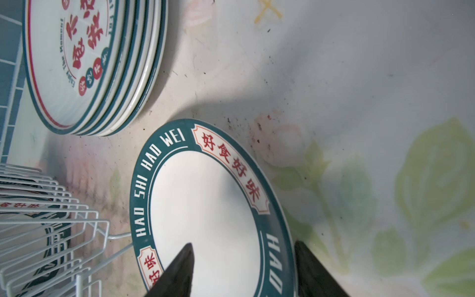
<question>To put the dish rack at (55, 236) where the plate at (203, 199) is, should it go right or left in the photo?</question>
<answer>Right.</answer>
<question>On screen, is the plate at (203, 199) positioned down or up compared with the yellow cross at (258, 19)?</question>
<answer>Down.</answer>
<question>Is the end effector positioned to the left of the yellow cross at (258, 19)? (Y/N)</question>
<answer>Y.</answer>
<question>To be placed on the yellow cross at (258, 19), does the dish rack at (55, 236) have to go down or up in the frame?</question>
<answer>Up.</answer>
<question>hey, quick one: if someone slid the dish rack at (55, 236) over to the plate at (203, 199), would it be getting closer to the camera or farther from it?</question>
<answer>Closer.</answer>
